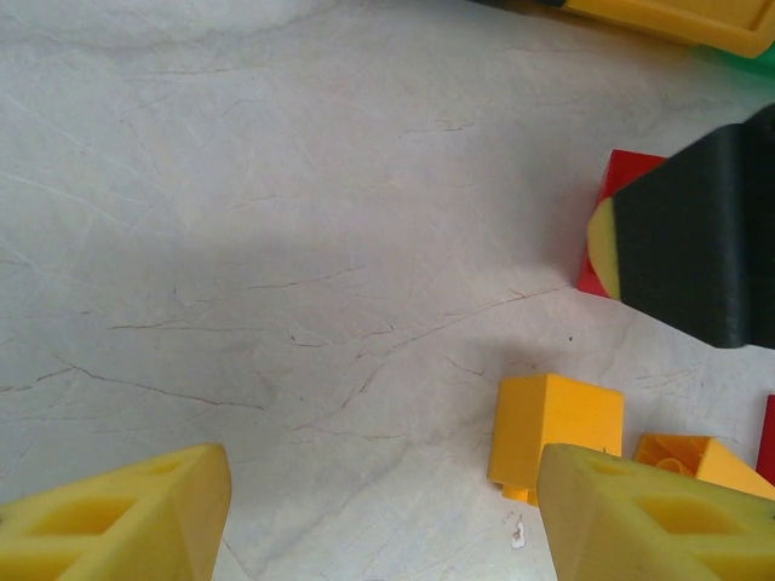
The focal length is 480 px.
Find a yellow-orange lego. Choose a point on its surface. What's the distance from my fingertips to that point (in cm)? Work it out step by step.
Where the fingertips would meet: pixel (384, 471), depth ≈ 9.3 cm
Yellow-orange lego: pixel (547, 408), depth ≈ 15.6 cm
Forward = object depth - fingertip depth = 15.6 - 9.3 = 6.3 cm
Right of the fingertips ≈ 5.4 cm
Down from the fingertips ≈ 0.3 cm
Distance = √(forward² + right² + down²) = √(6.3² + 5.4² + 0.3²) = 8.3 cm
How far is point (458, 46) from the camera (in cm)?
22.5
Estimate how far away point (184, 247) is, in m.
0.17
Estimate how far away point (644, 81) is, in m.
0.26
